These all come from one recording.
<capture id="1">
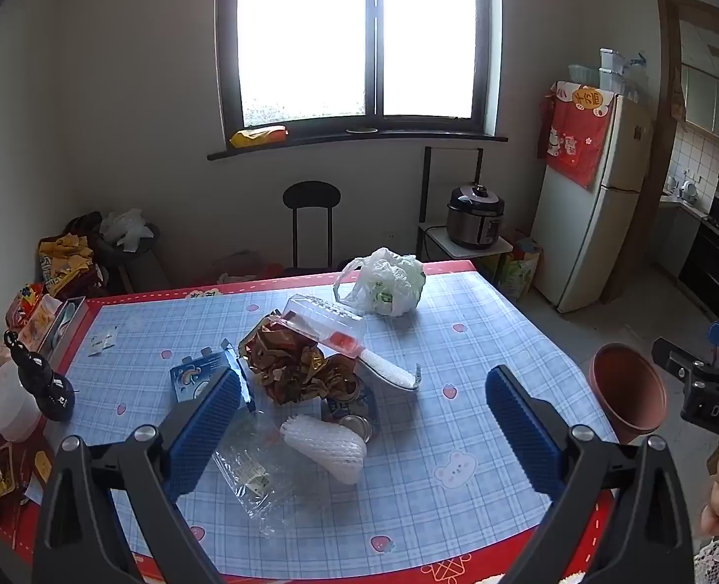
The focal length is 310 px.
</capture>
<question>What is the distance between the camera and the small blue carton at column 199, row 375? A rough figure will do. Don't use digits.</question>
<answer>eighteen inches</answer>
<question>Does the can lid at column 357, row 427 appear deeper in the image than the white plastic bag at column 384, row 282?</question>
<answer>nope</answer>
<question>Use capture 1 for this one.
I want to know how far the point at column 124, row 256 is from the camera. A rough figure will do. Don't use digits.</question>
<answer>thirty-seven inches</answer>
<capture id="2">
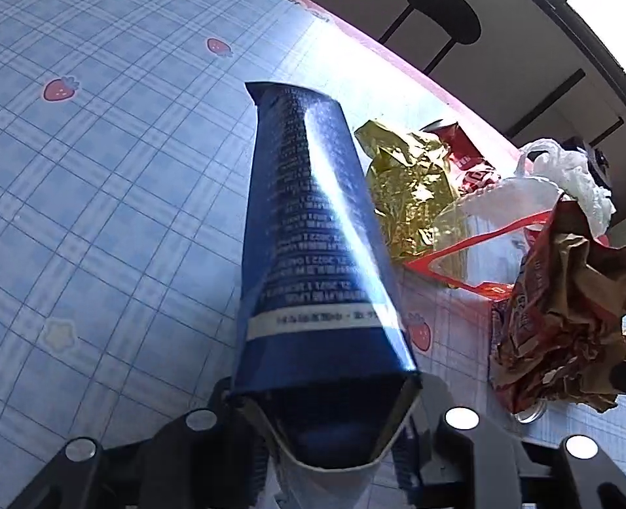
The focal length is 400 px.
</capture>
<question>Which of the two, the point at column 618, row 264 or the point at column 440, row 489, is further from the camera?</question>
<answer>the point at column 618, row 264</answer>
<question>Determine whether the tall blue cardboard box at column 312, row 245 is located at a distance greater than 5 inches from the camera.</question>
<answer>nope</answer>
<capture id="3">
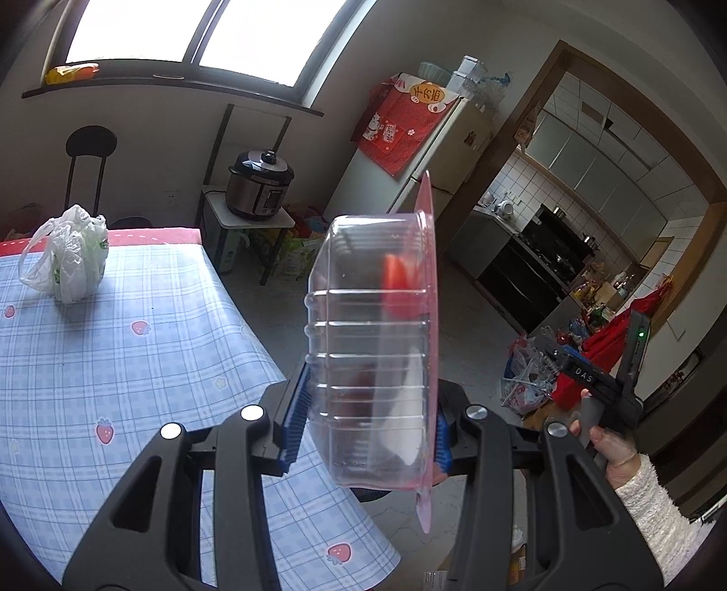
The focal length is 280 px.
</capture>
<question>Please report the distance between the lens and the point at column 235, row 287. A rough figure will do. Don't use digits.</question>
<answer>fifty-four inches</answer>
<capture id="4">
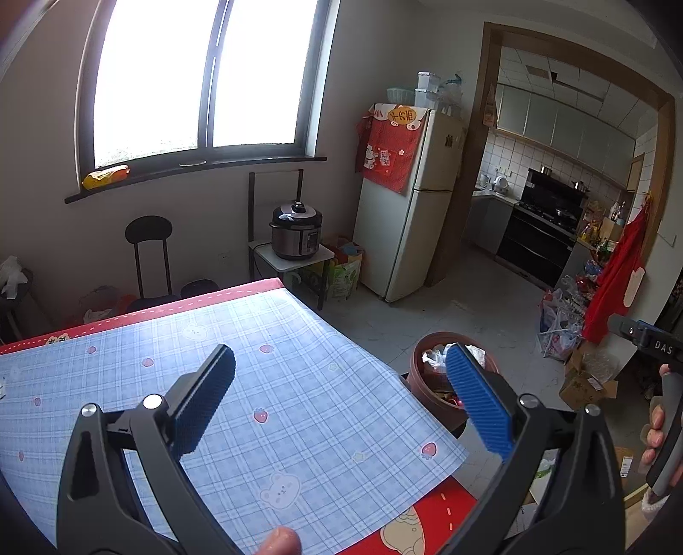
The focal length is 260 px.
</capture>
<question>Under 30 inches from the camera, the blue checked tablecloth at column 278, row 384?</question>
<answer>yep</answer>
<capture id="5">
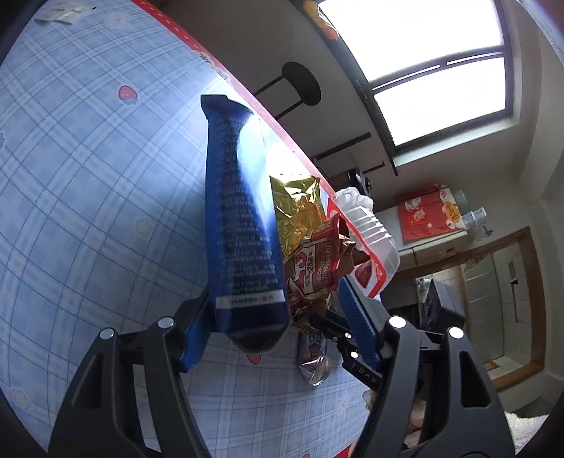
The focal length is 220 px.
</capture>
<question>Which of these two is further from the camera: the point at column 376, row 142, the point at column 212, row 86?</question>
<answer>the point at column 376, row 142</answer>
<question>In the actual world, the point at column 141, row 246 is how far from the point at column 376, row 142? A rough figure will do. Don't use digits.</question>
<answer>sixty-one inches</answer>
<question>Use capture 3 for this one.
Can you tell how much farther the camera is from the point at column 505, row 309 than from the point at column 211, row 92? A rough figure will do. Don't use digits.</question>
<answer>eighty-two inches</answer>
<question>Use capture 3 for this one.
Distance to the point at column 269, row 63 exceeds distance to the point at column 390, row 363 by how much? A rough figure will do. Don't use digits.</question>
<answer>thirty-seven inches</answer>
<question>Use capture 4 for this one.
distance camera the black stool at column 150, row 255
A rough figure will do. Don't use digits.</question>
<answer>forty-three inches</answer>
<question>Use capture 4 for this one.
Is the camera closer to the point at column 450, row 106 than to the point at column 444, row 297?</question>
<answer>yep</answer>
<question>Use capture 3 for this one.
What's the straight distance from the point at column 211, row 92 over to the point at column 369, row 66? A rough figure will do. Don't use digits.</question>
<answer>thirty-four inches</answer>
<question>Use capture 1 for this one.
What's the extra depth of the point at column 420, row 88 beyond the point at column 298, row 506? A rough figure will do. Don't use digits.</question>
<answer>forty inches</answer>
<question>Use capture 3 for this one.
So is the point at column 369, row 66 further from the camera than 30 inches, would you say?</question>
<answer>yep</answer>
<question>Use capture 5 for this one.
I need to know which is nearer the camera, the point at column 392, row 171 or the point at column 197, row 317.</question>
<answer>the point at column 197, row 317</answer>
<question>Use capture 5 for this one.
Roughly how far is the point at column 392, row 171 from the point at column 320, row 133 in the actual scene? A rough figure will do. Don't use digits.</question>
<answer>twenty-nine inches</answer>
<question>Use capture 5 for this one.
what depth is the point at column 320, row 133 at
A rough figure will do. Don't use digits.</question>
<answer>fifty-one inches</answer>
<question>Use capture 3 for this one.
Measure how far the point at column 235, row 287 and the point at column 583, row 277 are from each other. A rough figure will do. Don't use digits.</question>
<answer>one hundred thirty-seven inches</answer>
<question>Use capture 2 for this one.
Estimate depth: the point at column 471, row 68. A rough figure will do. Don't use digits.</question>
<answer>forty-nine inches</answer>
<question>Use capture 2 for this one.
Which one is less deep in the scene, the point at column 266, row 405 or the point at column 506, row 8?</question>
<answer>the point at column 266, row 405</answer>
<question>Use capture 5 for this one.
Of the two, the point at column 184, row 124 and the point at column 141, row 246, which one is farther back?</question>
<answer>the point at column 184, row 124</answer>
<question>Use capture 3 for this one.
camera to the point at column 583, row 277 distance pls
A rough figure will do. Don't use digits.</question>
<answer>one hundred one inches</answer>
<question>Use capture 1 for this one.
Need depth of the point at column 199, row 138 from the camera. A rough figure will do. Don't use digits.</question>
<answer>forty-two inches</answer>
